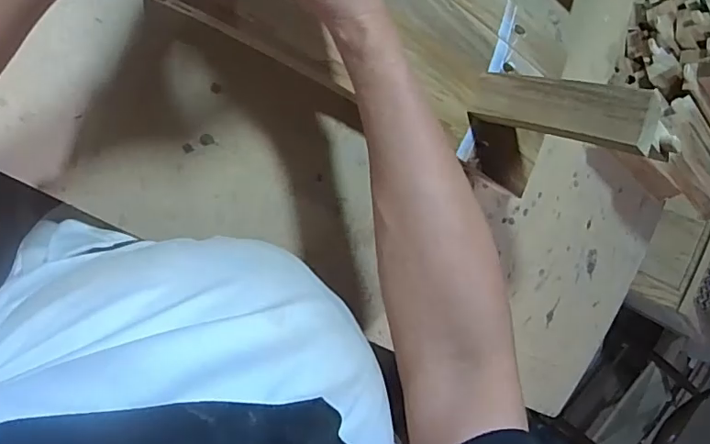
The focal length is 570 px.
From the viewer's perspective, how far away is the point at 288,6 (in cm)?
44.2

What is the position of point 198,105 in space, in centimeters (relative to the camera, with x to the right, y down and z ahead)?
(-13.7, -10.4, 48.2)

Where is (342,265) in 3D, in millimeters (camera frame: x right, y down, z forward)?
(-12, 45, 596)

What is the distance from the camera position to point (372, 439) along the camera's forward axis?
0.323 m

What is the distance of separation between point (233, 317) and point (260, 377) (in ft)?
0.137

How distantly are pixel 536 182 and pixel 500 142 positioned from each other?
139 millimetres

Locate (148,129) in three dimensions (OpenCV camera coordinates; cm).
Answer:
(-17.7, -8.1, 46.3)

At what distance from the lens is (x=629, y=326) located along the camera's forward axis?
1969mm

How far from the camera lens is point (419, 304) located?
37.4cm

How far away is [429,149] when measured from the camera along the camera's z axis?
36.9 cm

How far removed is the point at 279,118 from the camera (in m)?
0.523

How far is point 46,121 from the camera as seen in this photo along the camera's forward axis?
1.376ft

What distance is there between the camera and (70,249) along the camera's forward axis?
0.449 m

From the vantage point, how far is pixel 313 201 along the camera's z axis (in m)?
0.562
